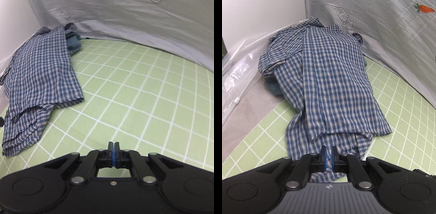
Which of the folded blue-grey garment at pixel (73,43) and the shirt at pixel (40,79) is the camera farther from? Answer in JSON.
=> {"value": "folded blue-grey garment"}
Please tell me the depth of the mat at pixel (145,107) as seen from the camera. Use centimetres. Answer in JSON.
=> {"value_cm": 20.5}
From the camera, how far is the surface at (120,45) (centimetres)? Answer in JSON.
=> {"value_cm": 35.8}
